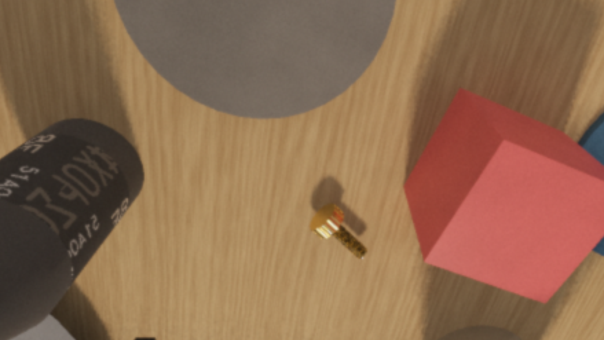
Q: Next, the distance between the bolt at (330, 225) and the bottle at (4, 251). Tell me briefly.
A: Estimated: 10.4 cm.
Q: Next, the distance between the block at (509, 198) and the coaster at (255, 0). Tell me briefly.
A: Estimated: 10.3 cm.
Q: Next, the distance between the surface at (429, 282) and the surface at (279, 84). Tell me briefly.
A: Estimated: 11.8 cm.
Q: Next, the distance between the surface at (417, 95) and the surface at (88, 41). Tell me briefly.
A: Estimated: 12.0 cm.
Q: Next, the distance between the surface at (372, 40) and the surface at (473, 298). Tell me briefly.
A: Estimated: 13.5 cm.
